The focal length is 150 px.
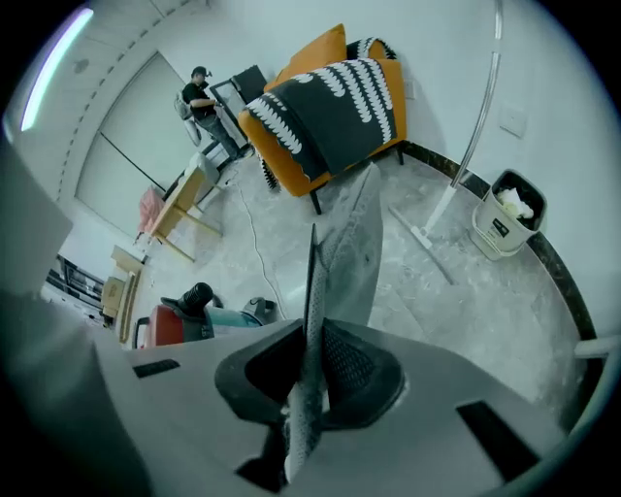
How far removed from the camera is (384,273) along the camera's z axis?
1.618 ft

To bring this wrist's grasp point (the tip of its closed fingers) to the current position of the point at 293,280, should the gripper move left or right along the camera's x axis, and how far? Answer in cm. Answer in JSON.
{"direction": "left", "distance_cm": 6.7}

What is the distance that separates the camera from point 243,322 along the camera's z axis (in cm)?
41.7

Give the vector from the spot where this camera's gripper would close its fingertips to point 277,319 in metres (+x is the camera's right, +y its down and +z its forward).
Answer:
(-0.127, 0.251, 0.462)

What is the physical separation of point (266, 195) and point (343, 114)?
836 mm

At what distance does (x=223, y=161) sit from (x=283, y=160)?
262.4cm

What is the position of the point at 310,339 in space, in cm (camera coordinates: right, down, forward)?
(0.1, 6.1, 8.8)

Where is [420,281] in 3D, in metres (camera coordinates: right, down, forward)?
(0.378, 0.116, 0.426)

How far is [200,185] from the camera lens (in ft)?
3.759

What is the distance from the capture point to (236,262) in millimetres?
856

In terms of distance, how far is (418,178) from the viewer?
610 mm

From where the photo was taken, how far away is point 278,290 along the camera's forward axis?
0.638 metres

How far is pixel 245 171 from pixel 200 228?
0.871 meters

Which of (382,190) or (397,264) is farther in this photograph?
(382,190)

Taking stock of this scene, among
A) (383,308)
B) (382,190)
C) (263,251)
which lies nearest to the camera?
(383,308)

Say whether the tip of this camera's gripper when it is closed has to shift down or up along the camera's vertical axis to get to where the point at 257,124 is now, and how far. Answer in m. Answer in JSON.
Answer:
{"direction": "up", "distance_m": 0.432}

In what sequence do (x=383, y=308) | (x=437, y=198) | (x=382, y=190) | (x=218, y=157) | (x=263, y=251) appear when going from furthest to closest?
(x=218, y=157), (x=263, y=251), (x=382, y=190), (x=437, y=198), (x=383, y=308)

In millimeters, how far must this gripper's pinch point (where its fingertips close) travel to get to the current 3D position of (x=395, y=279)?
478

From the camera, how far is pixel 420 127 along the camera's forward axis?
49.7 centimetres

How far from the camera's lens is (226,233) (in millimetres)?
1074

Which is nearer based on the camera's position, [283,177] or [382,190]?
[283,177]

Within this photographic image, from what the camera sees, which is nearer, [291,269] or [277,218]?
[291,269]

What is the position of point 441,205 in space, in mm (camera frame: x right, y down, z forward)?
(402, -128, 349)

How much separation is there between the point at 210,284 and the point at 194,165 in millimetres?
2166

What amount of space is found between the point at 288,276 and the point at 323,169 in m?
0.473

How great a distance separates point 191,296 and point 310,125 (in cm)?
56.5

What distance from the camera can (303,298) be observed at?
57.1 centimetres
